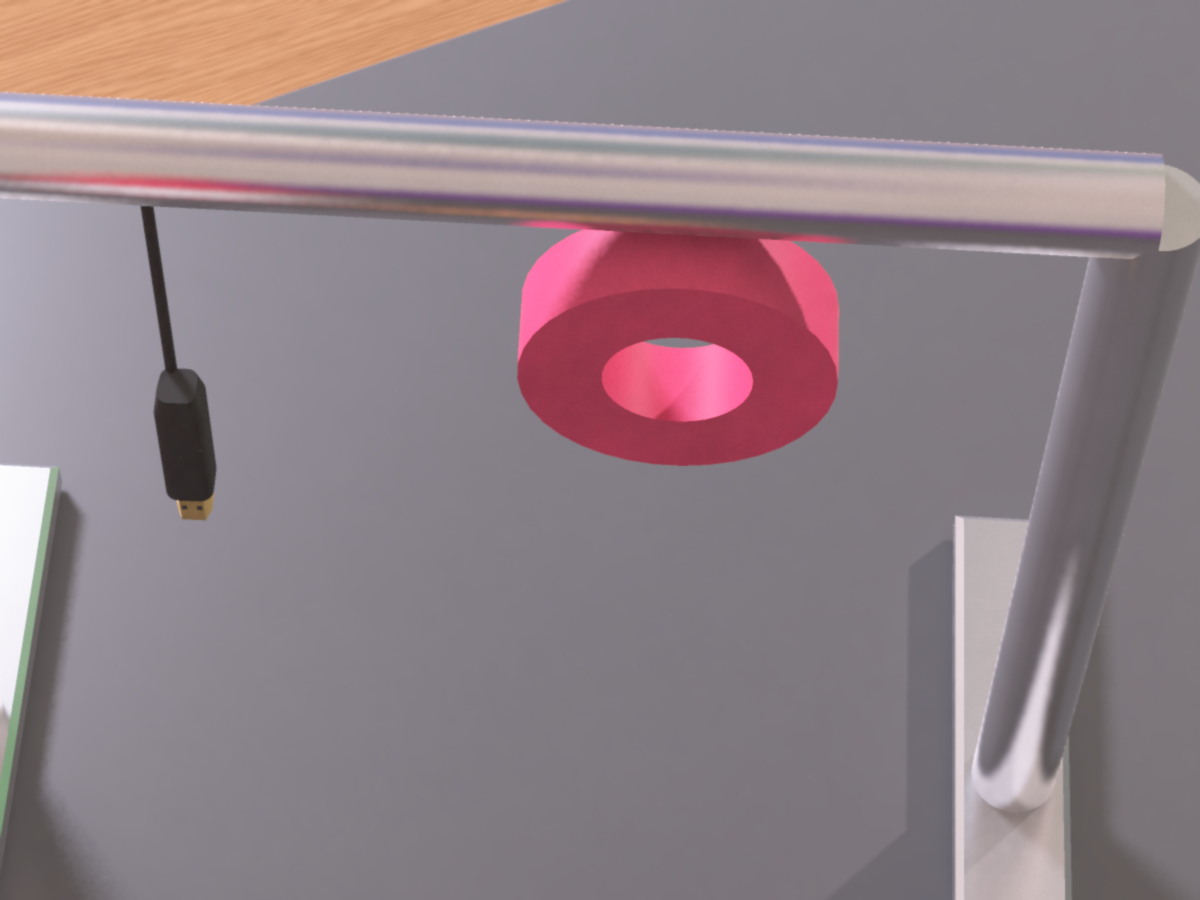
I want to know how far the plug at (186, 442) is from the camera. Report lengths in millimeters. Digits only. 805
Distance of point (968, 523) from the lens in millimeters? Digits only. 983
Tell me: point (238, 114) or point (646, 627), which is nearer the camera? point (238, 114)
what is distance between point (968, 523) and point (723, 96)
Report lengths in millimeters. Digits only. 169
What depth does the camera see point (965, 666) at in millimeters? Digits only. 959
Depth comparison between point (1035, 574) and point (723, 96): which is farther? point (723, 96)
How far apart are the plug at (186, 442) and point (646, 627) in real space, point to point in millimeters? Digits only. 208
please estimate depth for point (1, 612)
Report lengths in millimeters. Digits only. 963
